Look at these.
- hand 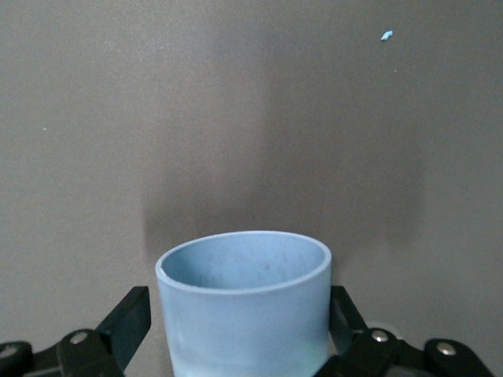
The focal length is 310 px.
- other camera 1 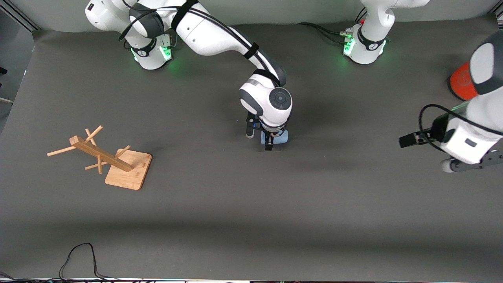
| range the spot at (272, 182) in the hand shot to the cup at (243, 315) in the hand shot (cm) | 8.6 |
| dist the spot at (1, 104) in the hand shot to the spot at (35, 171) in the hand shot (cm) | 4.3 |
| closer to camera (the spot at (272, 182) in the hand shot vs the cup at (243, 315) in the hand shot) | cup at (243, 315) in the hand shot |
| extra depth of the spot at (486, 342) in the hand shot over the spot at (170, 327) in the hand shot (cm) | 5.7 |
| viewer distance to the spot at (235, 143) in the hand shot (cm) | 17.5 |
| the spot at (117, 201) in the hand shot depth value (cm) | 17.5 |
